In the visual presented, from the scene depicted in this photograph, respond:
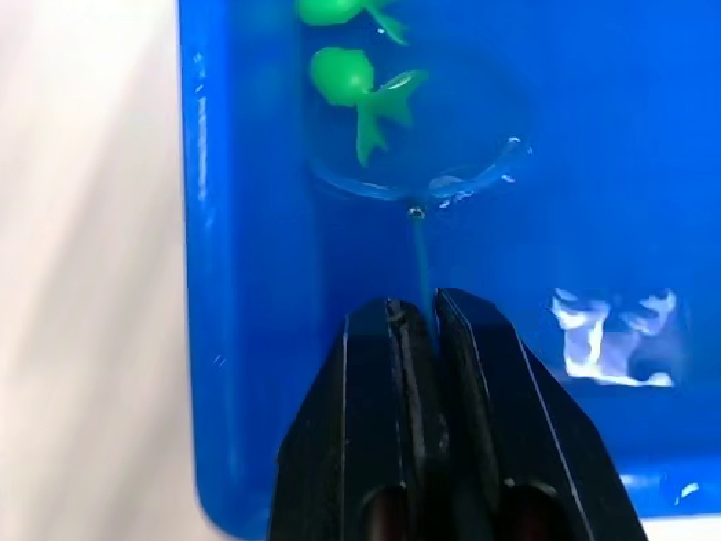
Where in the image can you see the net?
(418,170)

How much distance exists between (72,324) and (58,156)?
63mm

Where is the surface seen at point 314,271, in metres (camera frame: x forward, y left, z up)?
(0.142, 0.012, 0.000)

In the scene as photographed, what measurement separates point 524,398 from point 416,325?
2.1 cm

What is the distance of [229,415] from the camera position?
0.128m

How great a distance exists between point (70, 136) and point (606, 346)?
0.656ft

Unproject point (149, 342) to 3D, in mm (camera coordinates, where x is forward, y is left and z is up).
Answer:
(193, 74, -25)

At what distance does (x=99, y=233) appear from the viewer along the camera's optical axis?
0.201 meters

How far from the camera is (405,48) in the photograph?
0.529ft

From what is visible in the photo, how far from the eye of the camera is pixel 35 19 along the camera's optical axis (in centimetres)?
21.4

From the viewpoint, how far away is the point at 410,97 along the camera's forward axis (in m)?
0.157

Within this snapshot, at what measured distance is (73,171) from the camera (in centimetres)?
20.5

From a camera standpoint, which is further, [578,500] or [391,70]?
[391,70]

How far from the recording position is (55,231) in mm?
203

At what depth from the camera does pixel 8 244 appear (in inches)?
8.04

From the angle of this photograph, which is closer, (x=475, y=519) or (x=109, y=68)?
(x=475, y=519)

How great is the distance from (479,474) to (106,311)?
0.172 meters

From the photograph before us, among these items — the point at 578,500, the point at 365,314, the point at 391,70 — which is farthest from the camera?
the point at 391,70
